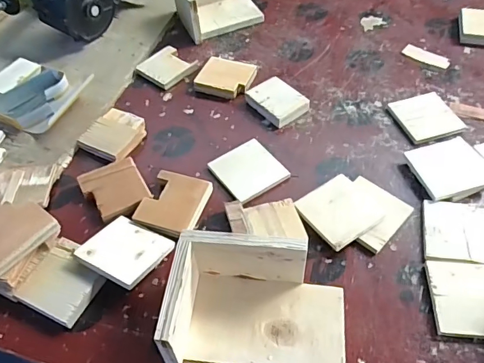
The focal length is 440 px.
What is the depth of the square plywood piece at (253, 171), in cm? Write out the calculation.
Edge pixels: (223, 185), (273, 155)
Actual size ~ 8.7 cm
Apparent size = sqrt((273 - 223)**2 + (185 - 155)**2) = 58 px
Distance = focal length * actual size / apparent size = 440 * 8.7 / 58 = 66.0 cm
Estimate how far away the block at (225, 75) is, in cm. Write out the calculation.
Edge pixels: (196, 75), (250, 86)
Actual size ~ 9.9 cm
Apparent size = sqrt((250 - 196)**2 + (86 - 75)**2) = 55 px
Distance = focal length * actual size / apparent size = 440 * 9.9 / 55 = 79.2 cm
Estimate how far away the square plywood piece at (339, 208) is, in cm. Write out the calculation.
Edge pixels: (311, 228), (363, 192)
Actual size ~ 8.5 cm
Apparent size = sqrt((363 - 311)**2 + (228 - 192)**2) = 63 px
Distance = focal length * actual size / apparent size = 440 * 8.5 / 63 = 59.4 cm
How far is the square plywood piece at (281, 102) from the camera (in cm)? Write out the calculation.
Edge pixels: (256, 85), (297, 118)
Actual size ~ 8.9 cm
Apparent size = sqrt((297 - 256)**2 + (118 - 85)**2) = 53 px
Distance = focal length * actual size / apparent size = 440 * 8.9 / 53 = 73.9 cm
